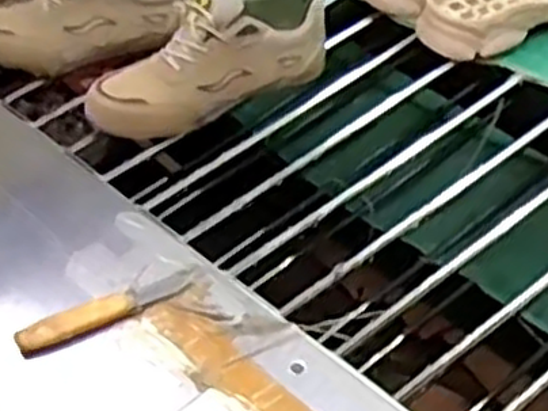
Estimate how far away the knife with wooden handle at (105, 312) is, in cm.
82.2
